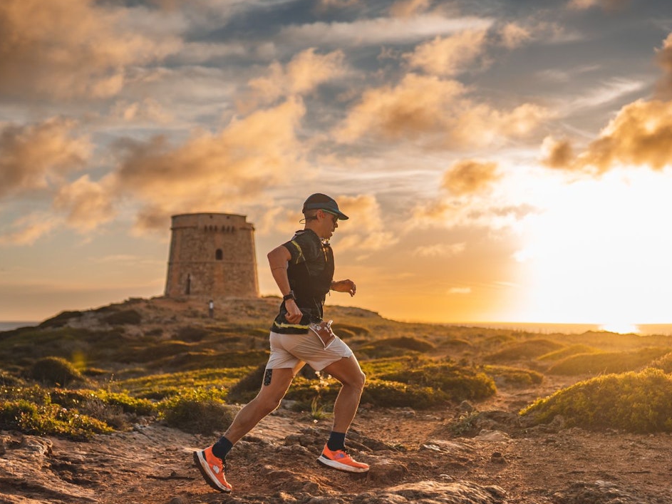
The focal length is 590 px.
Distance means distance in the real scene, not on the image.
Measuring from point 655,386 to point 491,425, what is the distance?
2.76 m

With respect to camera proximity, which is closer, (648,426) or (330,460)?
(330,460)

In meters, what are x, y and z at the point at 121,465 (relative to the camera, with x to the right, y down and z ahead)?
(-2.43, 2.45, 7.08)

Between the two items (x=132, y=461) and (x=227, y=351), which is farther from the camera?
(x=227, y=351)

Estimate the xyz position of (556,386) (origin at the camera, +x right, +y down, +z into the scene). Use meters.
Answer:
(5.73, 3.52, 14.97)

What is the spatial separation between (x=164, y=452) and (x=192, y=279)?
62691 mm

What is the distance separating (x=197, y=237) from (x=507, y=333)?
138 ft

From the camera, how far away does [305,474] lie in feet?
19.7

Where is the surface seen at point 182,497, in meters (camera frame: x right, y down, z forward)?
(-1.33, 2.15, 5.37)

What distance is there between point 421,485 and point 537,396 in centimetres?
897

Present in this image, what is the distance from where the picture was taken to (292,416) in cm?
1094

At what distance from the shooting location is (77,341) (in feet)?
119

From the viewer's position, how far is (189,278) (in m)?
69.4

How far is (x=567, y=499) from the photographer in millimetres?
5707

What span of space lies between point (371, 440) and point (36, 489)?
4.09 meters

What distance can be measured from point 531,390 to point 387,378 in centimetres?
371

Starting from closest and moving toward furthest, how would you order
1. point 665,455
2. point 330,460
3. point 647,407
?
point 330,460, point 665,455, point 647,407

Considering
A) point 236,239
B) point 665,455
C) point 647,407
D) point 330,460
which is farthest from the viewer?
point 236,239

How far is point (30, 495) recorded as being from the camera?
18.1ft

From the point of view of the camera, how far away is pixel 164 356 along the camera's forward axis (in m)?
29.2

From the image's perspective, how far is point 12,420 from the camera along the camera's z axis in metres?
7.61

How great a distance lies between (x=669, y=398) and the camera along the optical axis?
8.79 meters
